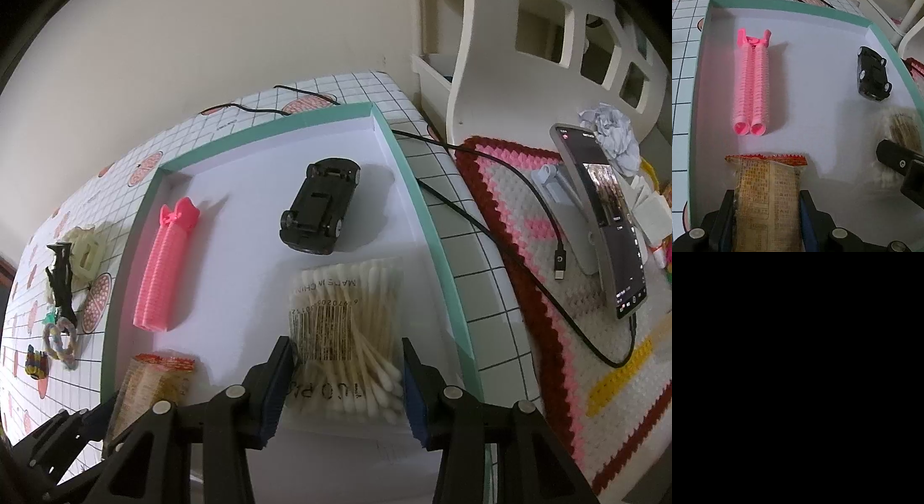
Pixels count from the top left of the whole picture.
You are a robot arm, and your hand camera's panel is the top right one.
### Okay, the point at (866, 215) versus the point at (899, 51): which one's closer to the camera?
Pretty sure it's the point at (866, 215).

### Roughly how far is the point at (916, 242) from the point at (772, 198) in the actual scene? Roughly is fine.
That's roughly 16 cm.

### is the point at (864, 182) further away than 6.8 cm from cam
yes

